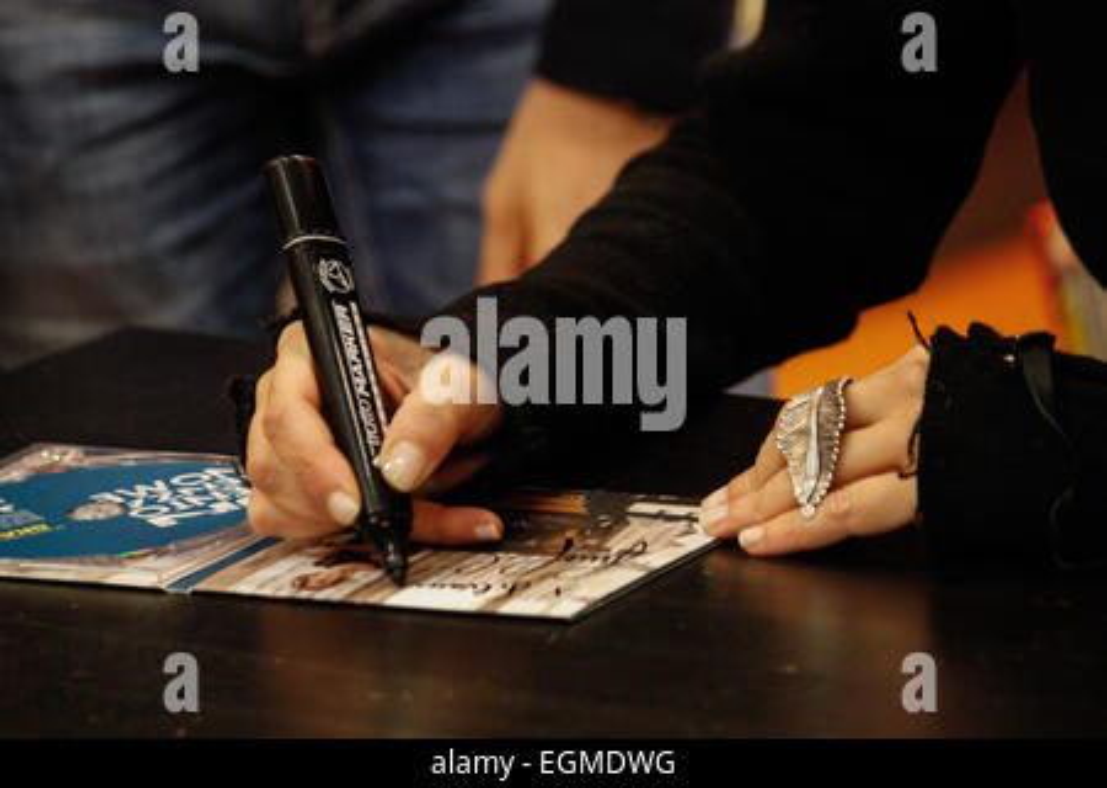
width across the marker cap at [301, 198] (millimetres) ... 16
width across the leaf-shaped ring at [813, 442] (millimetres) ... 19
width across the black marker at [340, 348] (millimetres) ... 15
